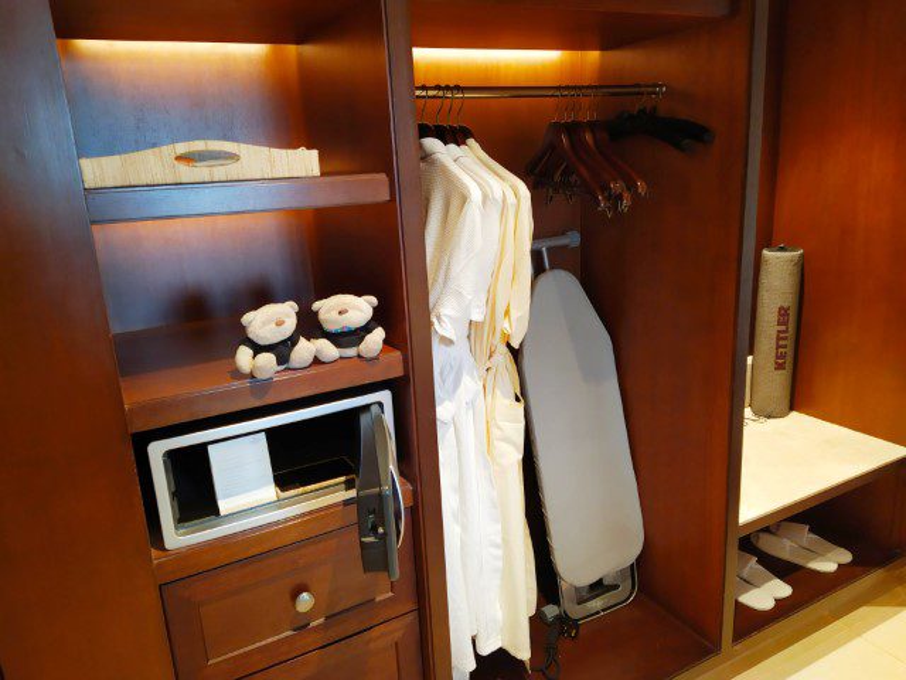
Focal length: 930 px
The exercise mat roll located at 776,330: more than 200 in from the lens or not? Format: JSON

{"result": false}

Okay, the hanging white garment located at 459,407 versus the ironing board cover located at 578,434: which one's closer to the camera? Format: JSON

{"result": "hanging white garment"}

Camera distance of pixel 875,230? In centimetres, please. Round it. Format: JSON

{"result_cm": 303}

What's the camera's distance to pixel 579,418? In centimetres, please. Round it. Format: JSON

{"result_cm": 294}

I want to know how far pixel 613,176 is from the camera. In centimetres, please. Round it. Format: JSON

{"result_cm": 259}

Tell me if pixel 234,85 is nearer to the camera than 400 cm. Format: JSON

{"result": true}

